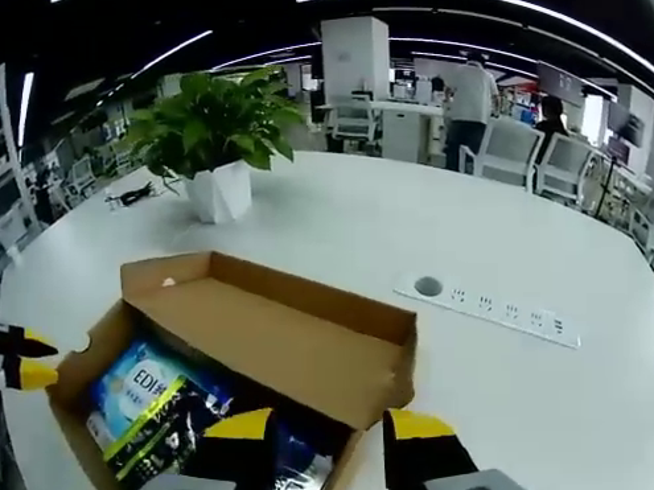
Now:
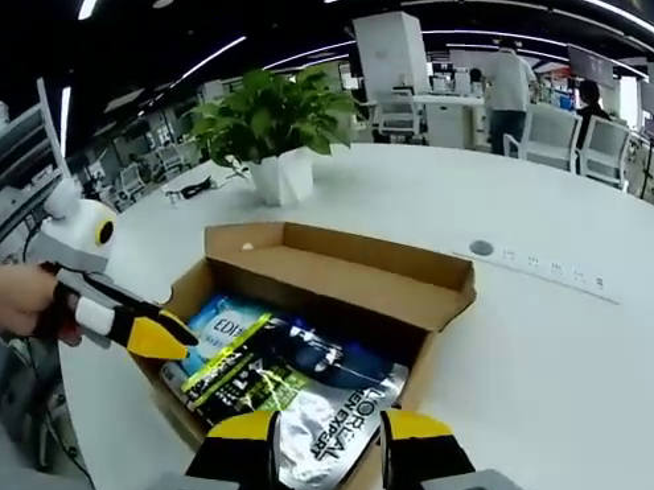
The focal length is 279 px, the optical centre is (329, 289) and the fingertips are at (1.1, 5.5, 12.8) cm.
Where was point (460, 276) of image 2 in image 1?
[403, 329]
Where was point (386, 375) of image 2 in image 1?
[306, 467]
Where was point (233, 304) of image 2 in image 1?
[153, 352]
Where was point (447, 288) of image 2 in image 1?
[388, 341]
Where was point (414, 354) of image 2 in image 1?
[339, 448]
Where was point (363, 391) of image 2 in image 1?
[285, 480]
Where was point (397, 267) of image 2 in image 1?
[332, 315]
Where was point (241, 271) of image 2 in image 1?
[155, 322]
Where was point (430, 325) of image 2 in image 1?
[356, 421]
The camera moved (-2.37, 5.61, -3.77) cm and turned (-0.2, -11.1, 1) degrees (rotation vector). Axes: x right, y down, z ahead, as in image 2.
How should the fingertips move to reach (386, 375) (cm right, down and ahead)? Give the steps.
Match in image 1: (306, 467)
Lens distortion: too large to triangulate
Depth by eye ≈ 20.3 cm
Right of the camera ≈ 4.4 cm
Down from the camera ≈ 6.6 cm
Offset = (right, down, depth) − fingertips = (4.4, 6.6, 20.3) − (1.1, 5.5, 12.8) = (3.3, 1.1, 7.5) cm
If I closed now, would that point be between the fingertips? no
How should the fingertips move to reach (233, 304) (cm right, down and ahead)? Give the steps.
Match in image 1: (153, 352)
Lens distortion: too large to triangulate
Depth by eye ≈ 34.3 cm
Right of the camera ≈ -12.3 cm
Down from the camera ≈ 1.9 cm
Offset = (right, down, depth) − fingertips = (-12.3, 1.9, 34.3) − (1.1, 5.5, 12.8) = (-13.4, -3.6, 21.5) cm
If I closed now, would that point be between the fingertips? no
